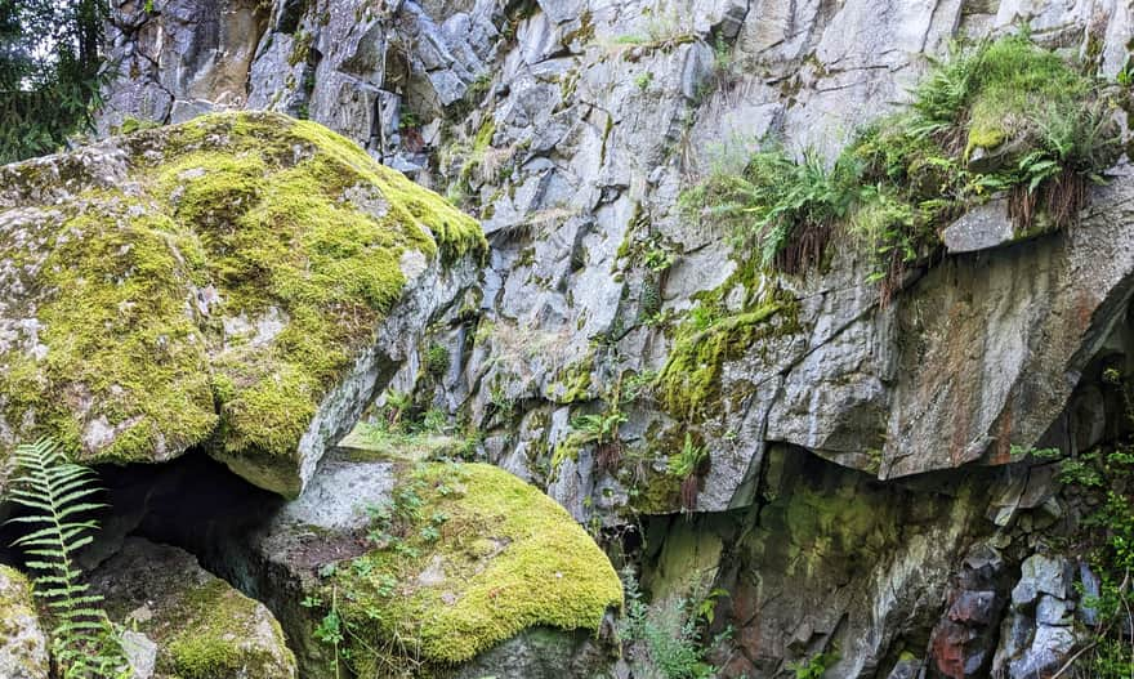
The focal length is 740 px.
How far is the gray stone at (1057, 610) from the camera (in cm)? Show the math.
Edges: (1035, 608), (1074, 608)
True size ≈ 32.0 cm
Size in pixels = 1074 − 1035 = 39 px
Depth = focal length × true size / size in pixels = 740 × 32.0 / 39 = 607.2 cm
